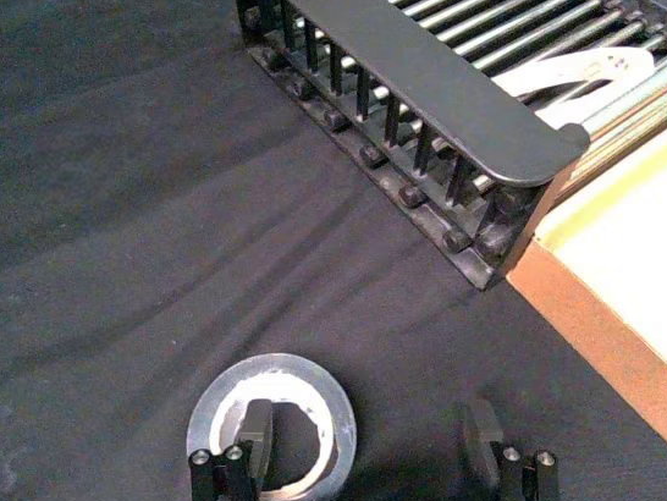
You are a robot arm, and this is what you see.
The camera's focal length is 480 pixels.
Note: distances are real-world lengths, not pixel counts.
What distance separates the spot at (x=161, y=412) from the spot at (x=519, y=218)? roughly 161 mm
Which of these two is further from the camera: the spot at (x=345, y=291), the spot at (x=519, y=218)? Looks like the spot at (x=345, y=291).
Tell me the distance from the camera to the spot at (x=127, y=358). About 209 mm.
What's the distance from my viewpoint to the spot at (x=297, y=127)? I'd say 279 mm.
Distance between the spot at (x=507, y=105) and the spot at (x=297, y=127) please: Roughly 146 mm in a straight line.
